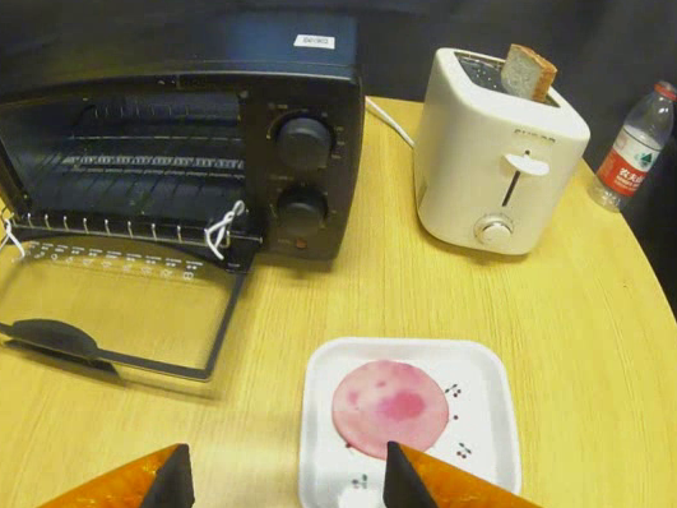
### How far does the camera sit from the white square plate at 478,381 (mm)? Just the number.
294

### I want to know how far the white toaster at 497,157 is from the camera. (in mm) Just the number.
303

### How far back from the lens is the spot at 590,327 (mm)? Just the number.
355

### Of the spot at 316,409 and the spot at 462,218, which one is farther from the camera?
spot at 462,218

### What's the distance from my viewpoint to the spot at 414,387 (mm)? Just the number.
280

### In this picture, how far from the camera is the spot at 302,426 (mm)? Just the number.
243

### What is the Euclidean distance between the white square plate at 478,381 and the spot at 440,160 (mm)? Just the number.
211

